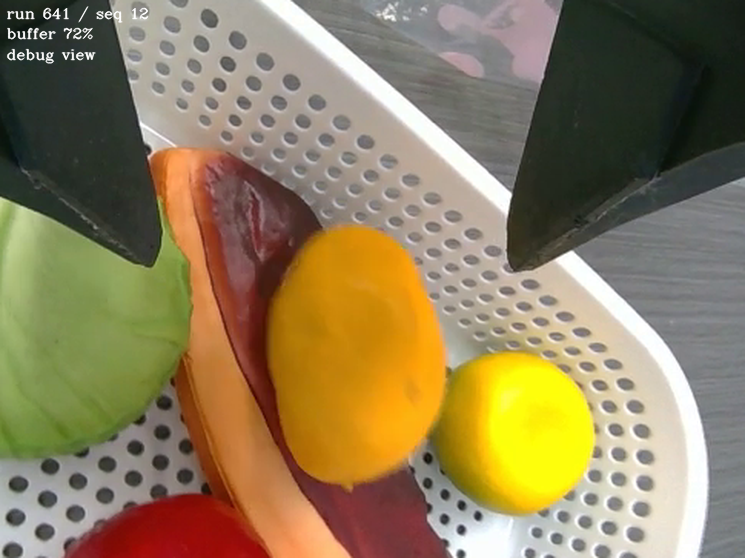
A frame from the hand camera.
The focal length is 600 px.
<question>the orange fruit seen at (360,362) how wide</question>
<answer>6.4 cm</answer>
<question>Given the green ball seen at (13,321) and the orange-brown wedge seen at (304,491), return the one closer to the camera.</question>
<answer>The green ball</answer>
